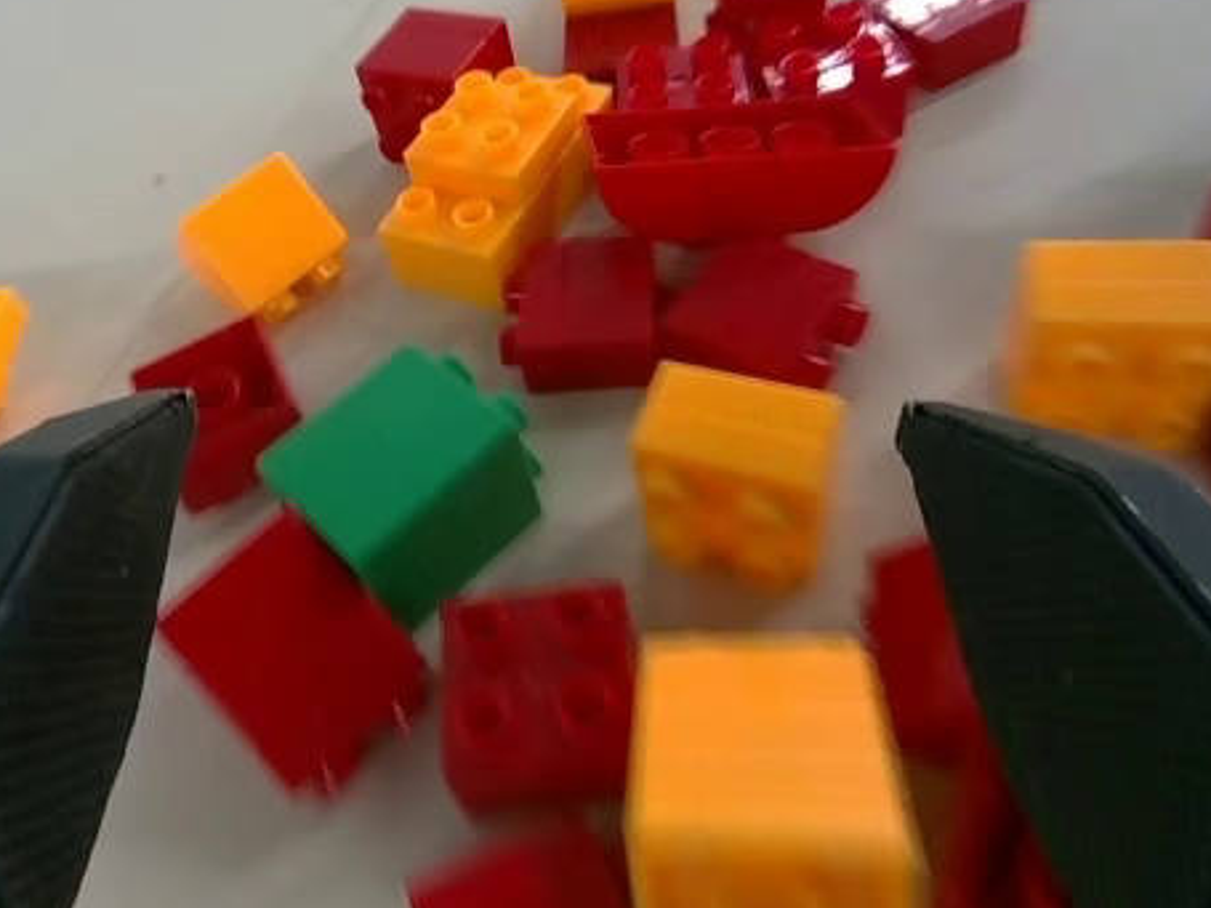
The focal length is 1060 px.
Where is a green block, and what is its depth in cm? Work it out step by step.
Pixel: (413, 472)
Endpoints: (344, 394), (494, 555)
Apparent size = √((494 − 344)² + (555 − 394)²) = 220 px
Real size ≈ 4.1 cm
Distance = focal length × real size / apparent size = 1060 × 4.1 / 220 = 19.8 cm
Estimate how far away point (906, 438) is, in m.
0.105
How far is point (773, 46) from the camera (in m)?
0.245
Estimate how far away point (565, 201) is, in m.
0.247
